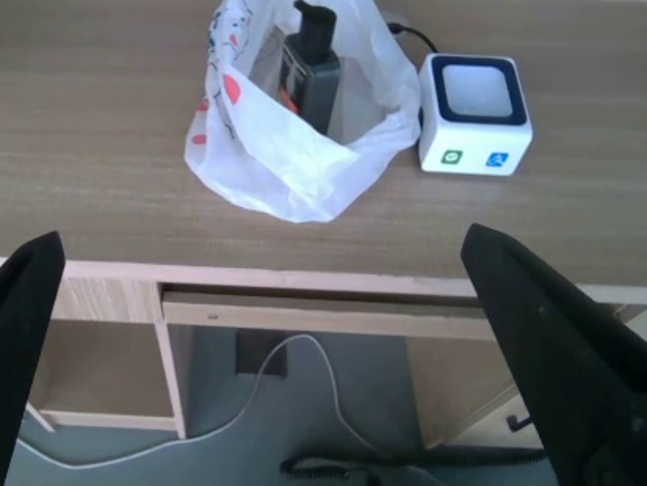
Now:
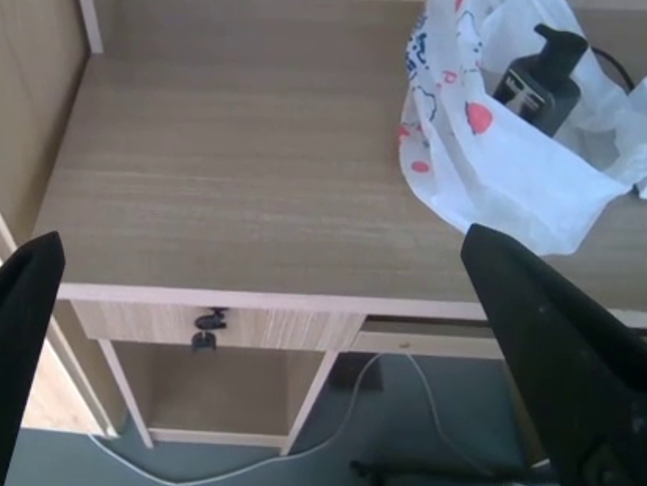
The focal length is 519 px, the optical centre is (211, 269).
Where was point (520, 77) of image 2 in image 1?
[290, 52]
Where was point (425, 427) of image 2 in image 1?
[325, 411]
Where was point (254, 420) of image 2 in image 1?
[147, 403]
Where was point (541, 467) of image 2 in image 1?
[435, 449]
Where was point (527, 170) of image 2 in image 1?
[271, 138]
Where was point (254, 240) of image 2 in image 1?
[36, 210]
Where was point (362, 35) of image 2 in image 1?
[201, 19]
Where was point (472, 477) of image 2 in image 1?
[366, 459]
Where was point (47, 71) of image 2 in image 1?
out of view
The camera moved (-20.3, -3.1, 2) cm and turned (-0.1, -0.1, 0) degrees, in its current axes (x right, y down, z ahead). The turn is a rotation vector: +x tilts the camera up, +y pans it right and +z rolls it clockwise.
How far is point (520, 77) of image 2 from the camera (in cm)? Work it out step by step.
In image 1: (290, 52)
Lens distortion: small
With the camera's turn undone = (290, 52) rotated by (0.1, 0.1, 0) degrees = (291, 51)
Shift in x = 291 − 520 = -229 px
Pixels from centre = 291 − 211 = 80 px
Depth = (focal length × move right − pixels from centre × move ahead) / shift = (519 × (-20.3) − 80 × 2) / (-229) = (-10535.7 − 160) / (-229) = -10695.7 / (-229) = 46.7 cm
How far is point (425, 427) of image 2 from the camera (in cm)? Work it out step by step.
In image 1: (325, 411)
Lens distortion: small
With the camera's turn undone = (325, 411) rotated by (0.1, 0.1, 0) degrees = (326, 410)
Shift in x = 326 − 425 = -99 px
Pixels from centre = 326 − 211 = 115 px
Depth = (focal length × move right − pixels from centre × move ahead) / shift = (519 × (-20.3) − 115 × 2) / (-99) = (-10535.7 − 230) / (-99) = -10765.7 / (-99) = 108.7 cm
